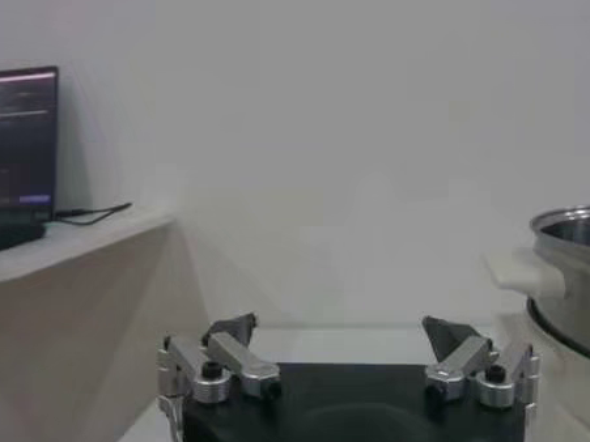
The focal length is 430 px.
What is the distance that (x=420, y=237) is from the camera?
673mm

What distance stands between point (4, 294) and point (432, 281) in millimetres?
799

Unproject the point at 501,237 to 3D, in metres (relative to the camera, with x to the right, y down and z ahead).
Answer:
(0.320, 0.025, 0.643)

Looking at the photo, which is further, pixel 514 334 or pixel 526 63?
pixel 526 63

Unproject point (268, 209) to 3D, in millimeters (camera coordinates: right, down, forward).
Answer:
(-42, -19, 724)

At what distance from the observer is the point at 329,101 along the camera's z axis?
2.211ft

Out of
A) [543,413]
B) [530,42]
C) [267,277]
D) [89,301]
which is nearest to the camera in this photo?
[543,413]

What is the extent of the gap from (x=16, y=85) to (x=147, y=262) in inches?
14.57

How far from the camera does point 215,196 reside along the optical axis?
74.3cm

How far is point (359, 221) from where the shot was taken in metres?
0.692

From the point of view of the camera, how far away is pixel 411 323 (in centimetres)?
69.5

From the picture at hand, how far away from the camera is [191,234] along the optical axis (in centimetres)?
76.3

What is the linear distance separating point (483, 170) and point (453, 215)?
0.081m

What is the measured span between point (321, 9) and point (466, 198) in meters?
0.366

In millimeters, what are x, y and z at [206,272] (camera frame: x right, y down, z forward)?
(-154, 90, 766)

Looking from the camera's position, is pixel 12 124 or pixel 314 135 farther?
pixel 12 124

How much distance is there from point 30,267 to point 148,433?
0.229m

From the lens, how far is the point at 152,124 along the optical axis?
0.750m

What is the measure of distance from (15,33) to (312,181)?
59.2 cm

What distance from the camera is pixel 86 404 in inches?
33.57

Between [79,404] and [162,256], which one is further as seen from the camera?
[79,404]

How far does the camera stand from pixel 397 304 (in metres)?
0.699

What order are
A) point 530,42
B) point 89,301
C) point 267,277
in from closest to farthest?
point 530,42
point 267,277
point 89,301
